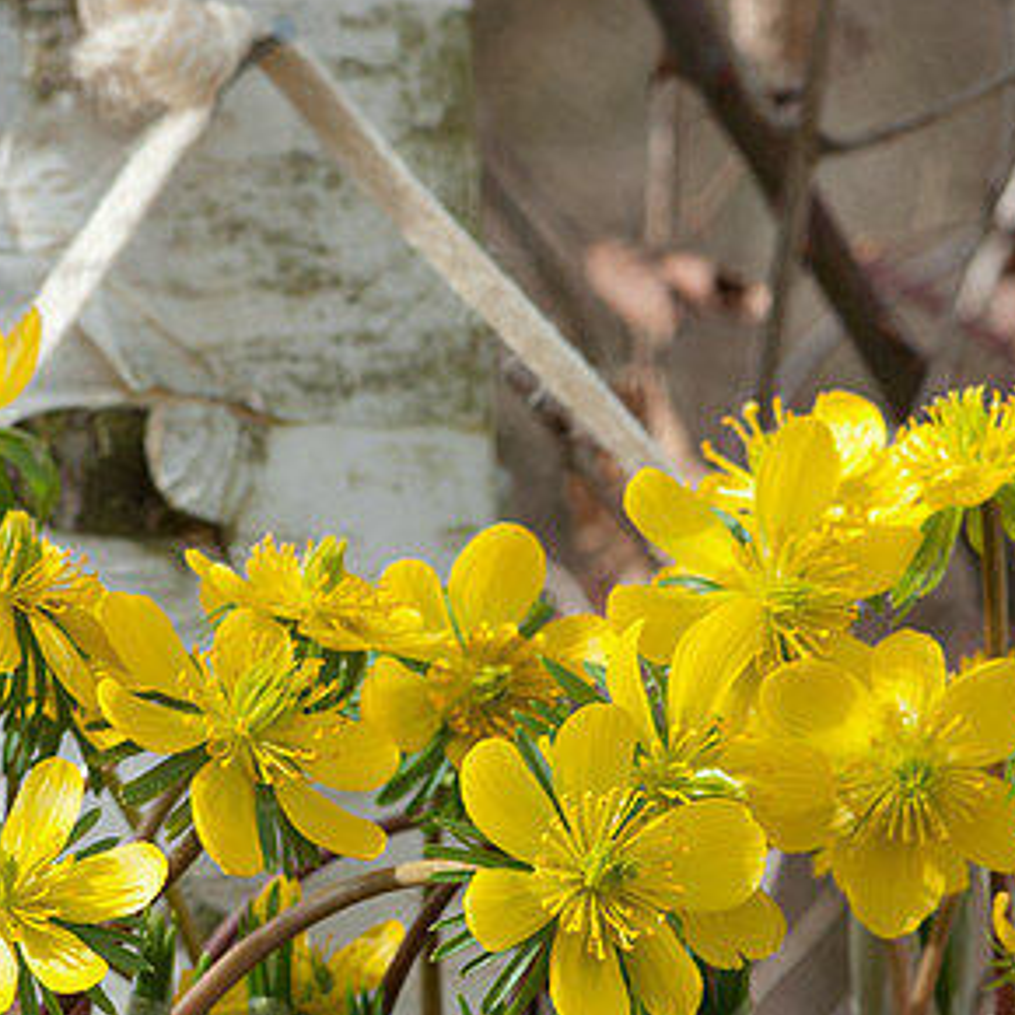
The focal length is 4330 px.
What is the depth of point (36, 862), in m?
0.49
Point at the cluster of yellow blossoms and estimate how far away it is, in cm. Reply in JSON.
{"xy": [442, 705], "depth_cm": 52.3}
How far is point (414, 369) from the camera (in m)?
0.65
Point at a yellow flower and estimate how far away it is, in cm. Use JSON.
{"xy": [600, 873], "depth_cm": 49.0}
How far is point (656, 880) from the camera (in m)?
0.49
